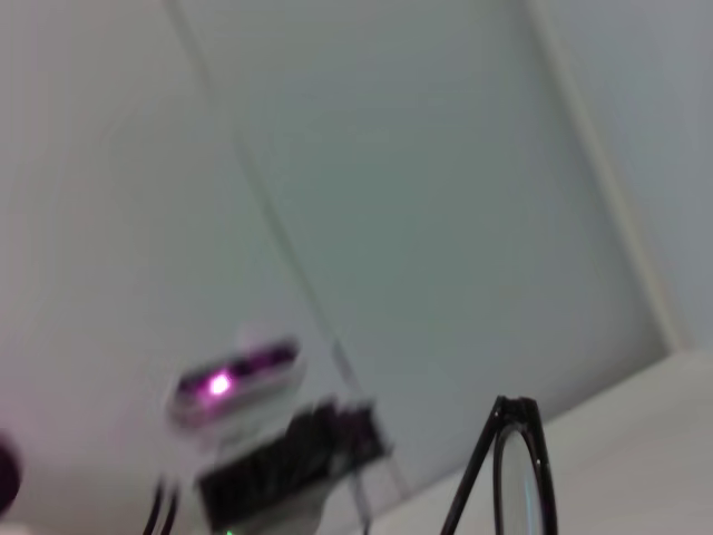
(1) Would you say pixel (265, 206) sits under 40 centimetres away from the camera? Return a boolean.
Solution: false
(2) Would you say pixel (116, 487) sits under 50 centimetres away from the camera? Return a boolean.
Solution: false
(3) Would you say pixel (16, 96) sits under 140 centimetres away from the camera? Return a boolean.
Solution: true
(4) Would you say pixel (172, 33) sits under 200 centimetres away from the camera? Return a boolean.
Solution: true
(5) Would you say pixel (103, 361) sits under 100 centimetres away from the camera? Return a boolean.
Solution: true
